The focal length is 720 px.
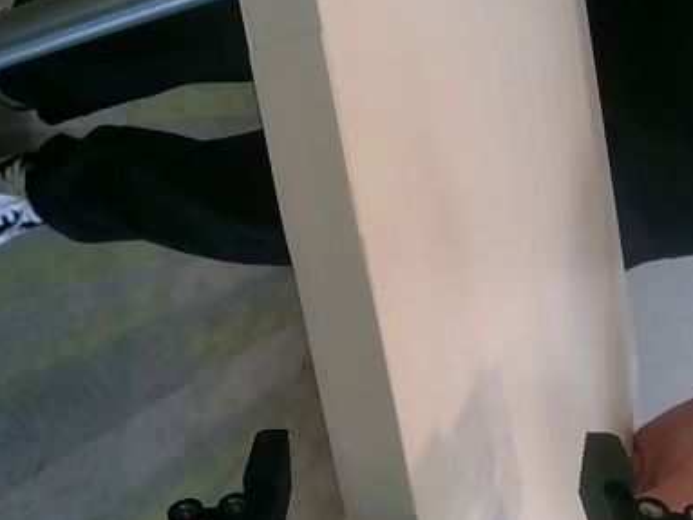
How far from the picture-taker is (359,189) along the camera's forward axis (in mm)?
135

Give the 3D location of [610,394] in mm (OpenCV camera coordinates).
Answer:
(143, 72, 377)

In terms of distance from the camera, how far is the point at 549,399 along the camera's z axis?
0.825 feet

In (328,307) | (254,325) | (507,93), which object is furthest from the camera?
(254,325)

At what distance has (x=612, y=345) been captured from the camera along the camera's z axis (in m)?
0.404

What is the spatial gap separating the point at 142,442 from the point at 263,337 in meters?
0.375

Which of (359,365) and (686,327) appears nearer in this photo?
(359,365)

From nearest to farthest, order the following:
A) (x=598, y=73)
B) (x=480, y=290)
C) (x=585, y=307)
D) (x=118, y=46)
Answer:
(x=480, y=290)
(x=585, y=307)
(x=598, y=73)
(x=118, y=46)

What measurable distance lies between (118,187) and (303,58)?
72.2cm

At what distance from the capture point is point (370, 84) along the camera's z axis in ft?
0.475

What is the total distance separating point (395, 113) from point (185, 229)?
2.109 feet

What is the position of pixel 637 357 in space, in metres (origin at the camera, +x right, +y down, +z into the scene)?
(0.556, 0.186, 1.331)

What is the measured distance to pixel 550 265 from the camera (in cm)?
27.8

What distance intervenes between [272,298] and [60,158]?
0.705 m

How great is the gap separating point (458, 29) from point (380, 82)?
66 mm

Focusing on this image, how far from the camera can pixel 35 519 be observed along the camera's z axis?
0.954m

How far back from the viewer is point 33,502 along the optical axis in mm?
954

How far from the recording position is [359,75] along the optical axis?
0.141m

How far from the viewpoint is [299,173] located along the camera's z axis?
136 millimetres

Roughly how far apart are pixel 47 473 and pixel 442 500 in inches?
37.54

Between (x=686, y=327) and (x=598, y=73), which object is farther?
(x=686, y=327)

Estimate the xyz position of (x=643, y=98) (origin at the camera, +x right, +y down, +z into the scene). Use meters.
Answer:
(0.211, -0.115, 0.495)

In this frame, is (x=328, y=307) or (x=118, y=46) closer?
(x=328, y=307)
